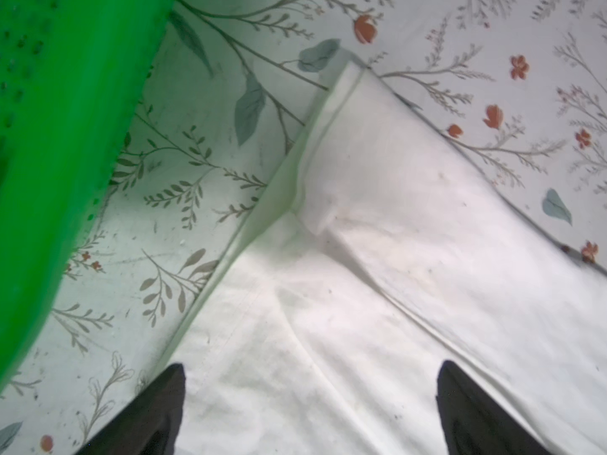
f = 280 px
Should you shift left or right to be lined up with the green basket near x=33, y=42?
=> In the photo, the green basket is found to the left of the gripper.
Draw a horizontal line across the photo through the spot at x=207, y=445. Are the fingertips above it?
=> Yes.
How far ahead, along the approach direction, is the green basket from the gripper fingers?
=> Along the tool axis, the green basket sits beyond the tool tip by 10.3 cm.
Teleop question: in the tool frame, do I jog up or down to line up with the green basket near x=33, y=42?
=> To aim directly at the green basket near x=33, y=42, the end effector must shift, in its own frame, up.
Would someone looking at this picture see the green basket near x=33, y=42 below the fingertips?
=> No.
